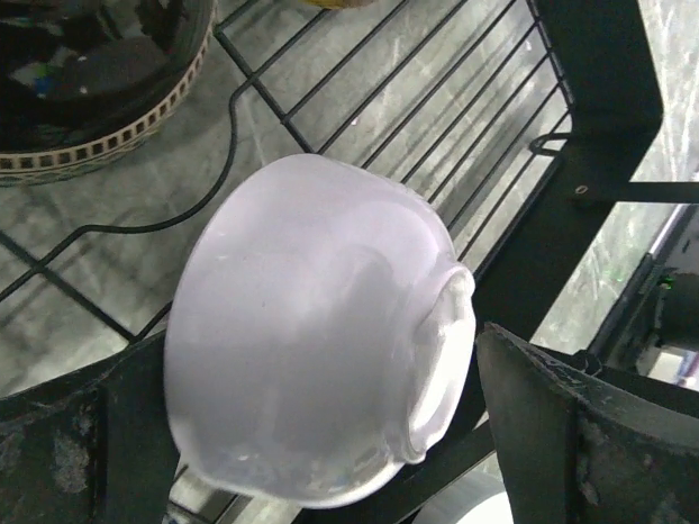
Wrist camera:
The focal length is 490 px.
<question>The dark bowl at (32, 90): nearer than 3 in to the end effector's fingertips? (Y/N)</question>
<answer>N</answer>
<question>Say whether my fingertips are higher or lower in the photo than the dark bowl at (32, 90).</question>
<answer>lower</answer>
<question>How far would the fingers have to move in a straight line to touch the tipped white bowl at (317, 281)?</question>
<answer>roughly 4.8 cm</answer>
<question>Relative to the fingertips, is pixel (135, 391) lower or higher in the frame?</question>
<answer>lower</answer>
